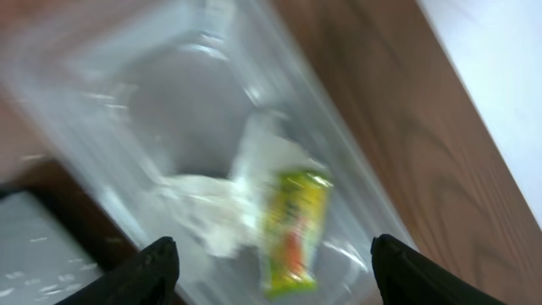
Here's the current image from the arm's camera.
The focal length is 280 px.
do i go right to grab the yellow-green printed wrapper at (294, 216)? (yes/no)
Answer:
yes
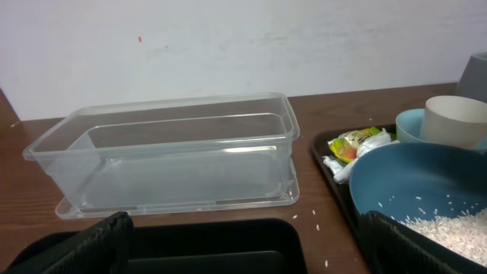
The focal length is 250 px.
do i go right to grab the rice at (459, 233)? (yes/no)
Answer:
yes
